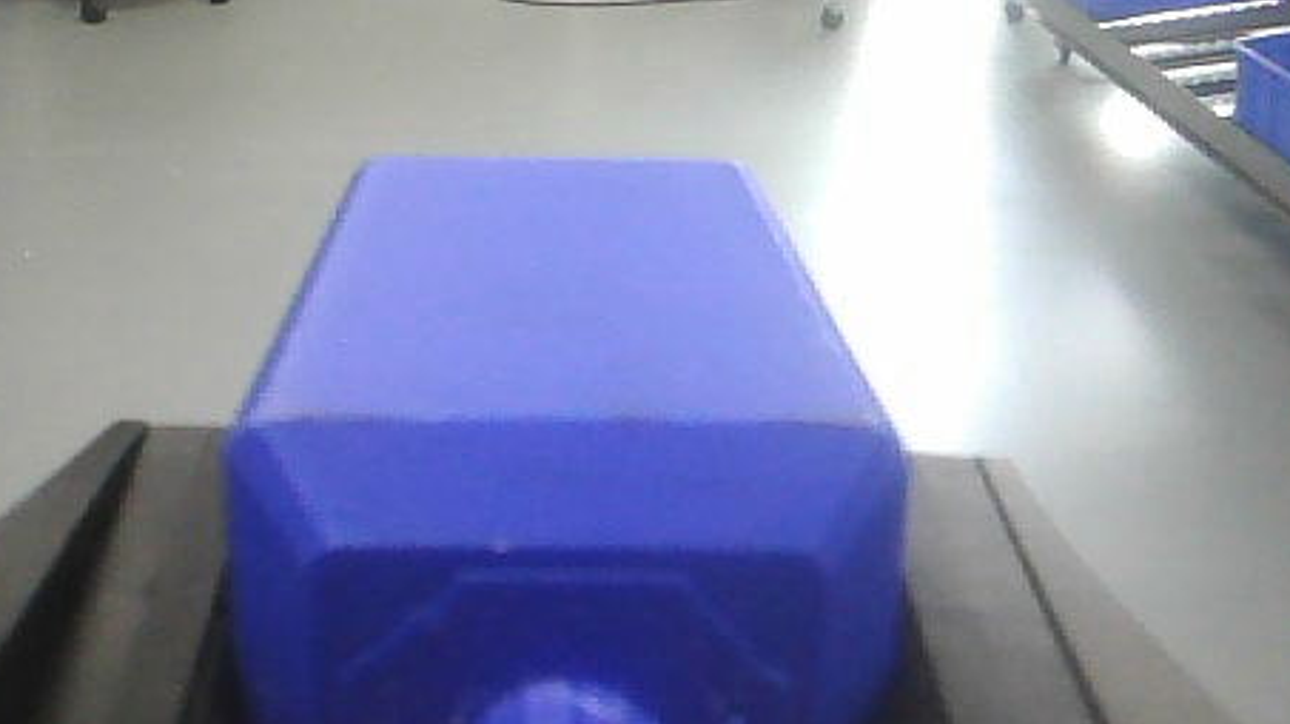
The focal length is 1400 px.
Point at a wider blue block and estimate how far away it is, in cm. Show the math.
Position in the image: (568, 471)
Opposite edges: (234, 565), (901, 565)
Size in pixels = 901 - 234 = 667 px
Real size ≈ 4.1 cm
Distance from the camera = focal length × real size / size in pixels = 1400 × 4.1 / 667 = 8.6 cm
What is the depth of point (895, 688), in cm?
8.9
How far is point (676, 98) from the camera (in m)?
3.036
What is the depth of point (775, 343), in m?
0.096
